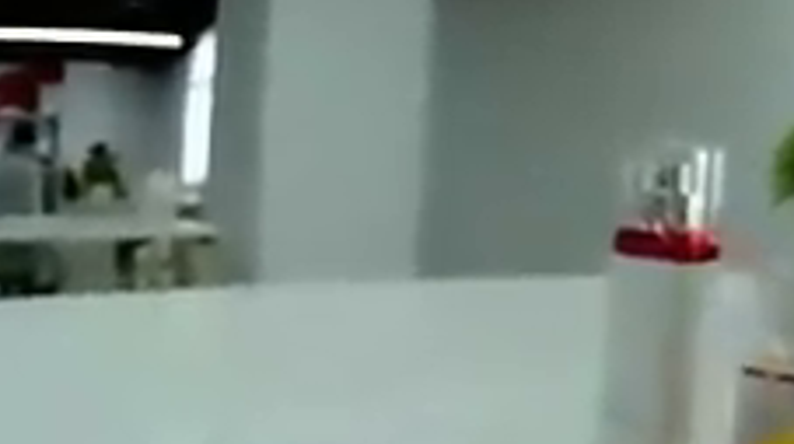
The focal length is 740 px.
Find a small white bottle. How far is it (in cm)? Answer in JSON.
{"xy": [666, 249], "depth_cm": 28.6}
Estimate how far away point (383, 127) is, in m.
2.844
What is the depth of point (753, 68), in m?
2.429
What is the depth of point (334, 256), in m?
2.802
